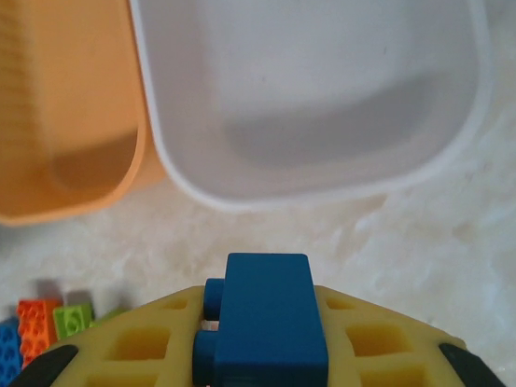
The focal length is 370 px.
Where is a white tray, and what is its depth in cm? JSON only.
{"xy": [318, 70], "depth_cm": 23.1}
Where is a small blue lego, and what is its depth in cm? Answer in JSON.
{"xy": [5, 338], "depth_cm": 31.8}
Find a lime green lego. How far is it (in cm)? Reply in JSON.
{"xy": [71, 319], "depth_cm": 30.2}
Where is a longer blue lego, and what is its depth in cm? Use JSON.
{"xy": [268, 344], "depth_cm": 6.7}
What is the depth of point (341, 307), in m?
0.079
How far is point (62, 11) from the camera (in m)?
0.302
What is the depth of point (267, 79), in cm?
24.2
